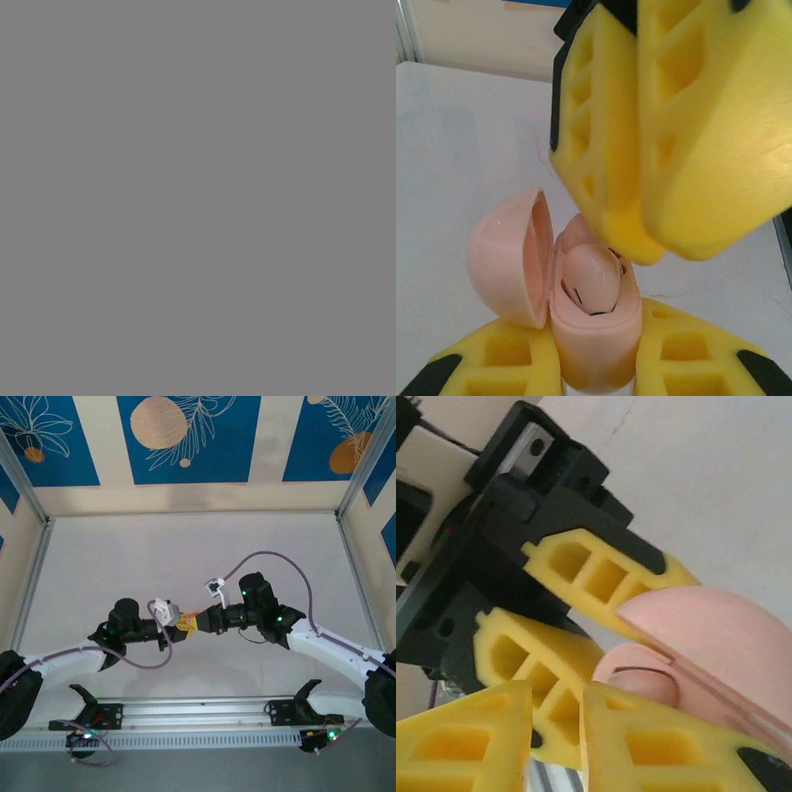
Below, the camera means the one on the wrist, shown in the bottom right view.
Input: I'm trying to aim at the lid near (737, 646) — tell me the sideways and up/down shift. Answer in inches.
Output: 1.3 inches right / 0.8 inches up
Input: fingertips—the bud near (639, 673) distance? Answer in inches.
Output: 0.8 inches
